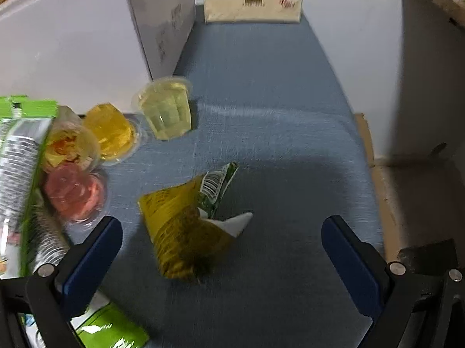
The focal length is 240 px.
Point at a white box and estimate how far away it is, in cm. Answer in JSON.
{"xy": [90, 33], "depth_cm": 13.3}
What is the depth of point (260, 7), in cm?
28.0
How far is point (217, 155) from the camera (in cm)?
16.6
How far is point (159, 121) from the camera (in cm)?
16.8
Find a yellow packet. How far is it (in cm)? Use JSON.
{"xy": [185, 231], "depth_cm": 10.0}
